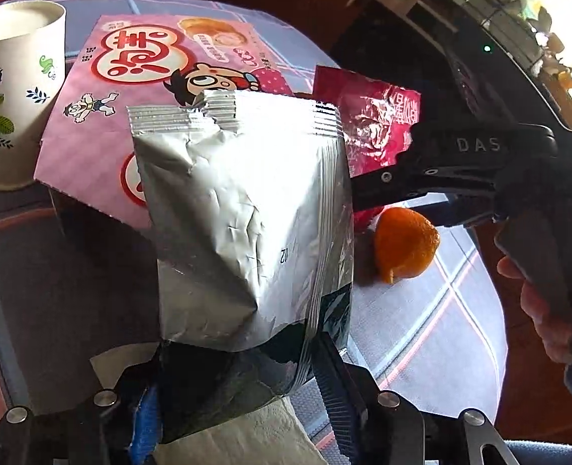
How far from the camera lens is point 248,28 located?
191 mm

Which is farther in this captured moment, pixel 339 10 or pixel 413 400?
pixel 339 10

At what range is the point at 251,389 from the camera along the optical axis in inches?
3.80

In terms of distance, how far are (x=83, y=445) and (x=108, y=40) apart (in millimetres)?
195

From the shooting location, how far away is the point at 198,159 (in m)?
0.07

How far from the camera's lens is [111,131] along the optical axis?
0.325 feet

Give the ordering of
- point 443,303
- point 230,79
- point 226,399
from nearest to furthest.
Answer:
point 226,399, point 230,79, point 443,303

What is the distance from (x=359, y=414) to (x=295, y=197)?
6.3 centimetres

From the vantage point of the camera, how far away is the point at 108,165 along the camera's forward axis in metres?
0.09

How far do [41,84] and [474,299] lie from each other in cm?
40.9

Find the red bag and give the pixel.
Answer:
[368,122]

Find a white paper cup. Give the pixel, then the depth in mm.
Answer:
(6, 103), 79 mm

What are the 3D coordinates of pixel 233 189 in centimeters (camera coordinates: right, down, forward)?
(-1.2, -1.0, 7.2)

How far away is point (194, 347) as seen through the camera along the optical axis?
8.0 cm

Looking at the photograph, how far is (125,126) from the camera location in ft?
0.34

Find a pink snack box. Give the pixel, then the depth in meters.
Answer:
[132,99], 0.111 meters

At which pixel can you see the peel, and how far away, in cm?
[406,244], 20.1 cm

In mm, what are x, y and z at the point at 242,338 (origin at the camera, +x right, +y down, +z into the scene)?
(-11, 28, 79)

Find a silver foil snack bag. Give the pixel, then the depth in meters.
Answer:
(247,223), 0.074 meters

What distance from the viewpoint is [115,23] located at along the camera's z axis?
0.487 ft

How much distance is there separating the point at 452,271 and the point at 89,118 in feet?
1.11

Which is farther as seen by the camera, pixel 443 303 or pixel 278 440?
pixel 443 303
